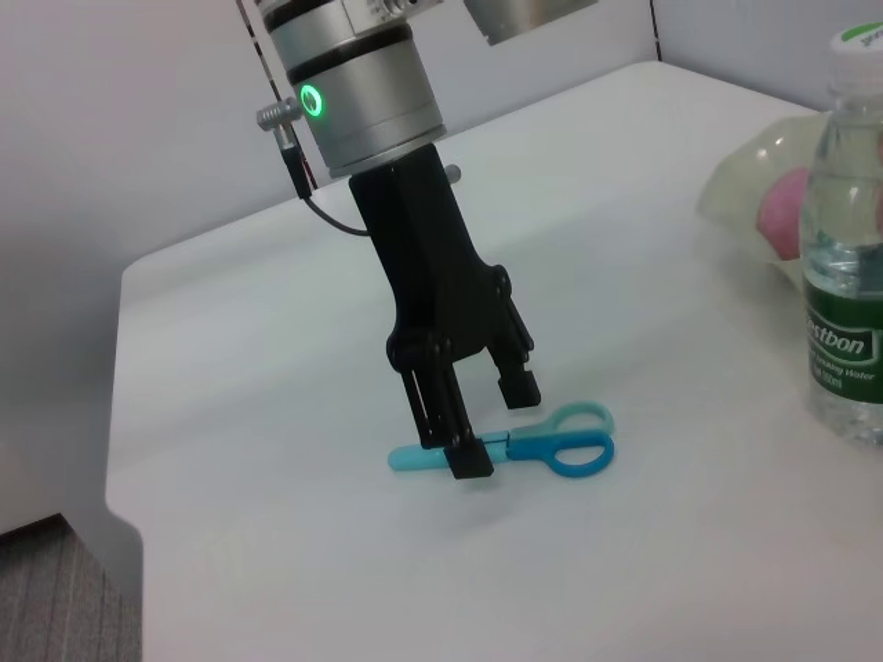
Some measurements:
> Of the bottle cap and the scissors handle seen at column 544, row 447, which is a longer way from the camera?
the scissors handle
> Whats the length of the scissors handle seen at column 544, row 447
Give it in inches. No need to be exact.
2 inches
